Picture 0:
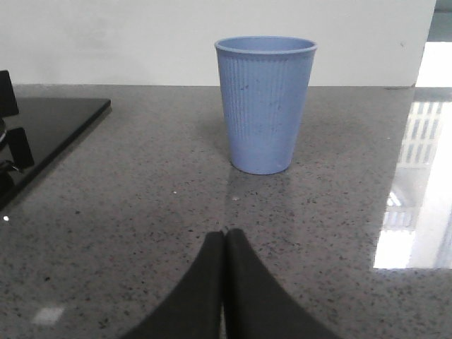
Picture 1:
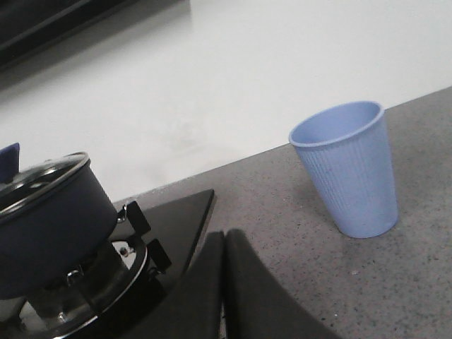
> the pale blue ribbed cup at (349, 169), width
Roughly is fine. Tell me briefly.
To fit around the pale blue ribbed cup at (349, 169), the fingers should spread 3 inches.
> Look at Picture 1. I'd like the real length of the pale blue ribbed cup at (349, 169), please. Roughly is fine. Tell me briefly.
The longest visible dimension of the pale blue ribbed cup at (349, 169) is 5 inches.
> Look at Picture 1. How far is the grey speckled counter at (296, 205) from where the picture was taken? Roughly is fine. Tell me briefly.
The camera sees the grey speckled counter at (296, 205) at a depth of 16 inches.
